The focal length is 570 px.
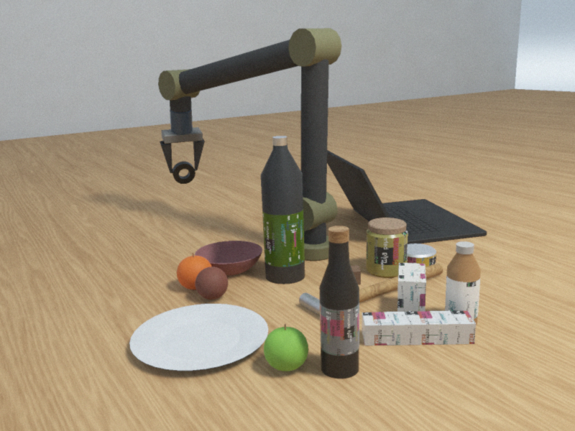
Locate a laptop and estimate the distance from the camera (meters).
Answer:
[414, 212], 1.668 meters

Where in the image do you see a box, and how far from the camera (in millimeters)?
(418, 328), 948 millimeters

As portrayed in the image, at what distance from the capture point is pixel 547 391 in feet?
2.683

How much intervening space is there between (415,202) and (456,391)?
997 mm

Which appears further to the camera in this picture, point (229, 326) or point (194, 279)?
point (194, 279)

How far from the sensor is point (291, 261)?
1.211 meters

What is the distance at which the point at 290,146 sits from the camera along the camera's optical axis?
115.72 inches

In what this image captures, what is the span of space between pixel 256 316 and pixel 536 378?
476 millimetres

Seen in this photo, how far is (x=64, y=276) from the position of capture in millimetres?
1314

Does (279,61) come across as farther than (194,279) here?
Yes

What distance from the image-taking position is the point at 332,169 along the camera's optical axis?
1682 millimetres

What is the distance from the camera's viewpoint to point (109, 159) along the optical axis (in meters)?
2.764

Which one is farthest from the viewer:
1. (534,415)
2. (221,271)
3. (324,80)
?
(324,80)

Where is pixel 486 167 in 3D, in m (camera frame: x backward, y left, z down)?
(-2.273, -0.797, -0.191)

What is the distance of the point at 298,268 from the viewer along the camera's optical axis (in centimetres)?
122.6

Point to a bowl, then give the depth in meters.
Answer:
(231, 255), 1.364 meters

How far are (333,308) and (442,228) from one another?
0.764 m

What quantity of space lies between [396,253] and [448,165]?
4.055 ft

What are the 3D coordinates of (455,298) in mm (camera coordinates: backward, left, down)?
(-1000, -295, 146)

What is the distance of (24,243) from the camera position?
5.094 ft
